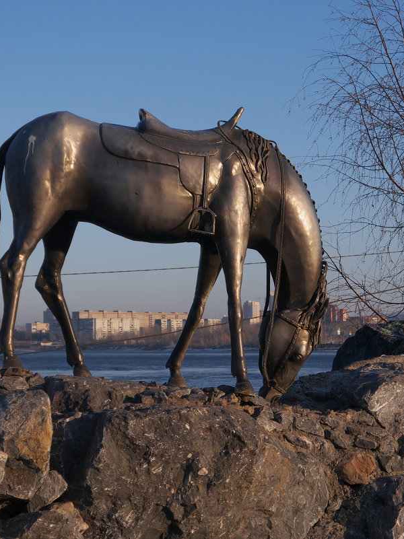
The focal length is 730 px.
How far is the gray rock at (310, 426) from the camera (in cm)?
470.3
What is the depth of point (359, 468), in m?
4.71
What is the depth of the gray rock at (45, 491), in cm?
374.8
